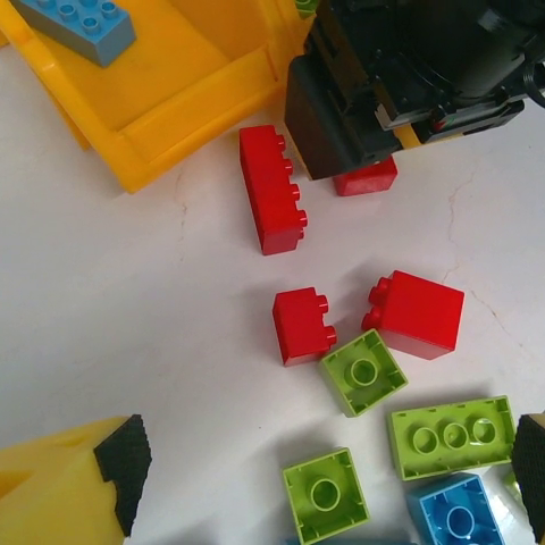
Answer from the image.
the lime green brick at [324, 488] vert. offset from the gripper's centerline, wrist cam ... Down: 4.0 in.
end effector centering move for the blue lego at [94, 27] ... Left: 5.3 in; up: 3.5 in.
viewer distance to the blue lego at [94, 27] ... 10.0 in.
